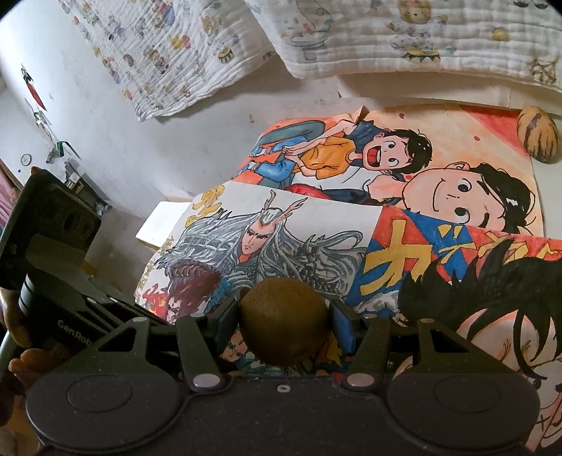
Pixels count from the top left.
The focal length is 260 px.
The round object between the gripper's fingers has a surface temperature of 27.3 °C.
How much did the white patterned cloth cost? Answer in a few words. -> Can't tell from the photo.
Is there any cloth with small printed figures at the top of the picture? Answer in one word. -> Yes
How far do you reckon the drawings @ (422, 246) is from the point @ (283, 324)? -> 11.8 cm
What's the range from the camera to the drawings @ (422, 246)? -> 17.6 cm
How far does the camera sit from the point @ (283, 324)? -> 13.0 cm
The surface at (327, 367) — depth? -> 15.6 cm
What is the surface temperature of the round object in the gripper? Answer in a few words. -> 27.3 °C
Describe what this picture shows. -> A black gripper holds a round brown object in front of colorful cartoon-style drawings, with a patterned white cloth behind them and another brownish striped object at the upper right.
